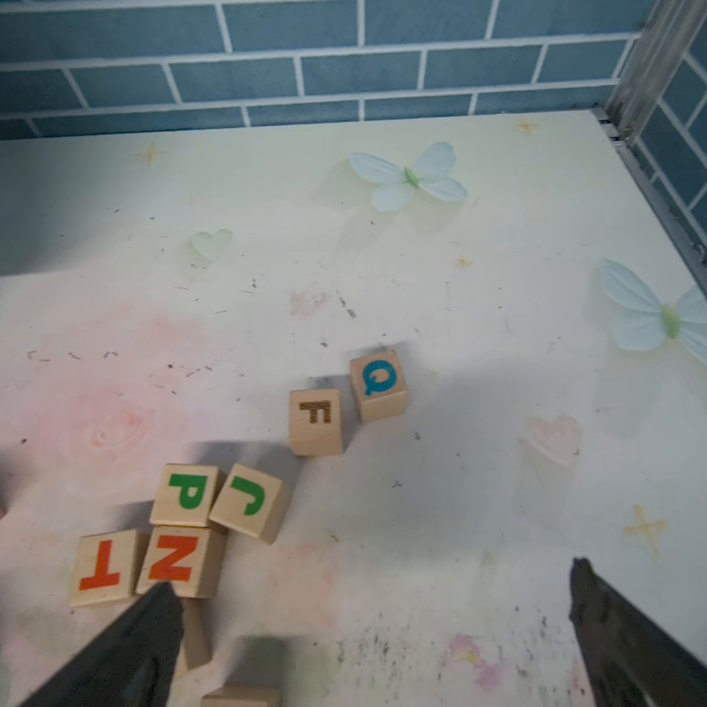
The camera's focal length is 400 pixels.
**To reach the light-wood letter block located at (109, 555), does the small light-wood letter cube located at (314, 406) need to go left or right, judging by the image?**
left

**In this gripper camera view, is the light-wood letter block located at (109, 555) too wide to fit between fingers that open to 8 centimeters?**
nope

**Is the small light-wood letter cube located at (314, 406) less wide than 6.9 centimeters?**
yep

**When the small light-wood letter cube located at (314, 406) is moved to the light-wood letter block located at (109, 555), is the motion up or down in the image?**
down

